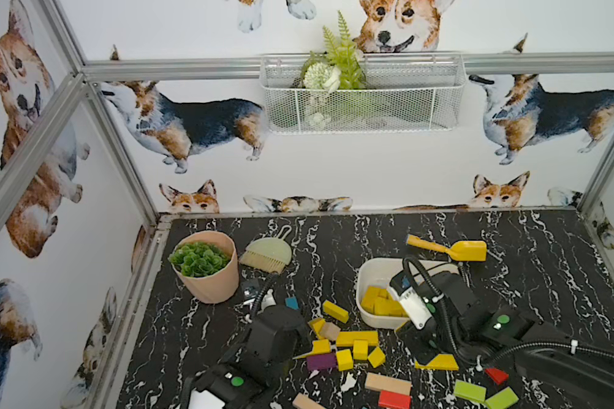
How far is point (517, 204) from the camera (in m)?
1.29
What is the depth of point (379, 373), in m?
0.94
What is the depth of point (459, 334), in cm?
62.6
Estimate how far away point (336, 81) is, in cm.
83.0
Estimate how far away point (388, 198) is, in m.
1.26
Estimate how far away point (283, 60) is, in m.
0.94
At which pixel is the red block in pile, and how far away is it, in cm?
(388, 398), 90.4 cm
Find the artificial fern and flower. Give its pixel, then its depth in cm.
(332, 81), 82.8 cm
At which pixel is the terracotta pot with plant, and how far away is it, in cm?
(207, 262), 97.5 cm
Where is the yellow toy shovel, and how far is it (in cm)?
(462, 250), 115.3 cm
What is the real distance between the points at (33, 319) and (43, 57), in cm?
48.5
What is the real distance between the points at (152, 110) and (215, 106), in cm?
14.5
